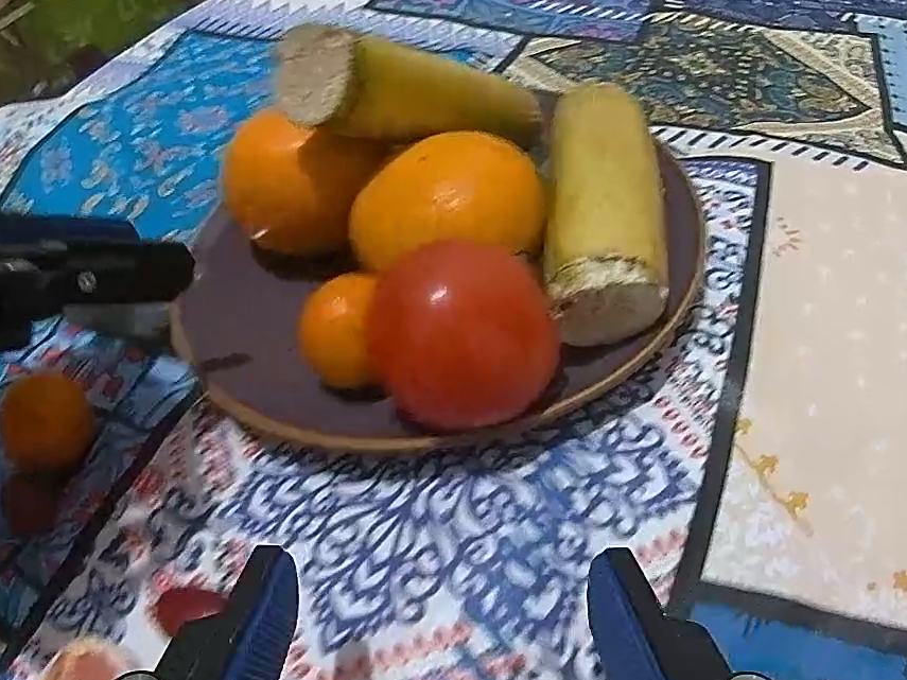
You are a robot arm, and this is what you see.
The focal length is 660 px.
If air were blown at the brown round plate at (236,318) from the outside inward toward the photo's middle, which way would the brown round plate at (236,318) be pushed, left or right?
right
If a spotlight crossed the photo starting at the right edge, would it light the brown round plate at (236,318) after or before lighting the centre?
after
